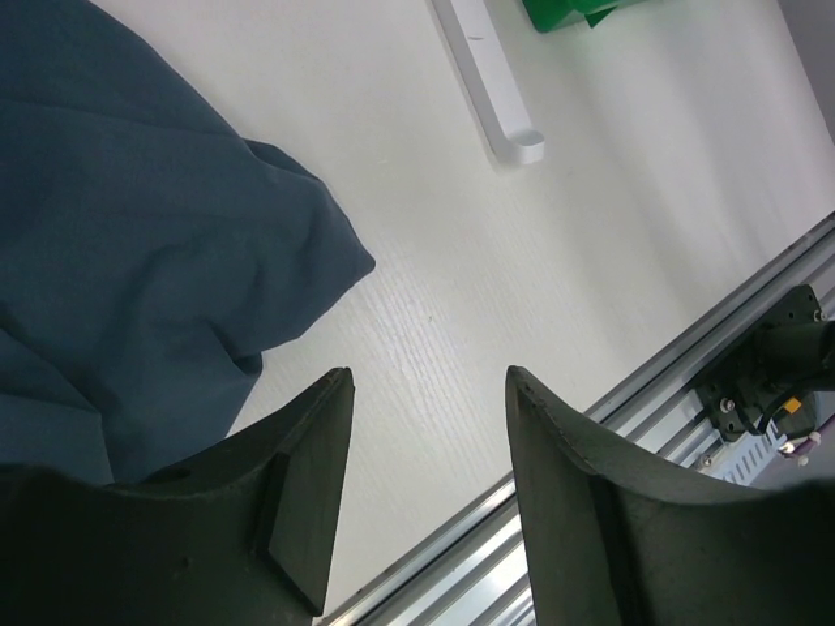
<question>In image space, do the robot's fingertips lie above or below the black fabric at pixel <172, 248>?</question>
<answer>below</answer>
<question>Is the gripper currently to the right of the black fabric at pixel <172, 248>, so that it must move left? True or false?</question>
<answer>true</answer>
